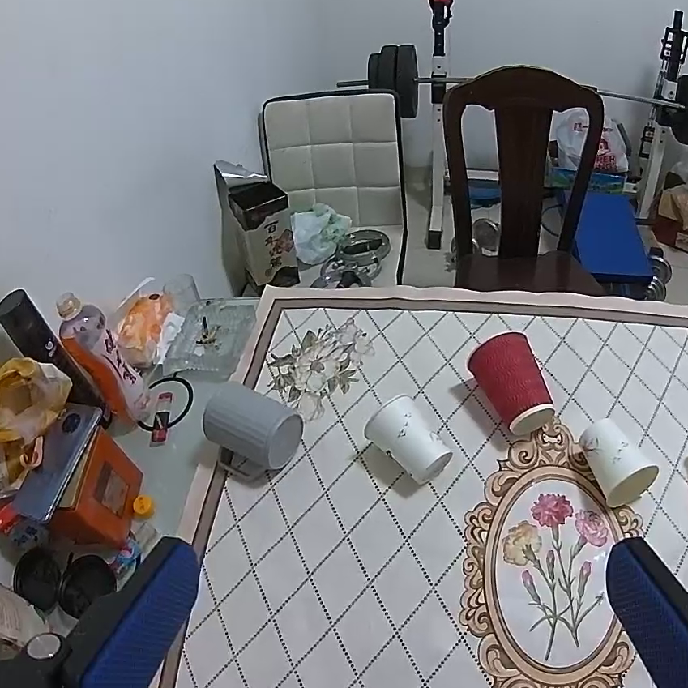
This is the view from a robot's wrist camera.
the white paper cup at pixel column 408, row 438 vs the red ribbed cup at pixel column 509, row 374, which is bigger irl
the red ribbed cup
Before the grasp: does the red ribbed cup at pixel column 509, row 374 fit within a 46 millimeters grip aperture?
nope
Grasp planning: width of the white paper cup at pixel column 408, row 438?
58 millimeters
The patterned tablecloth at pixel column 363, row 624 or the grey mug, farther from camera?
the grey mug
Depth reading at the dark wooden chair?
1187 millimeters
Pick the farther one: the barbell rack or the white paper cup at pixel column 408, row 438.
the barbell rack
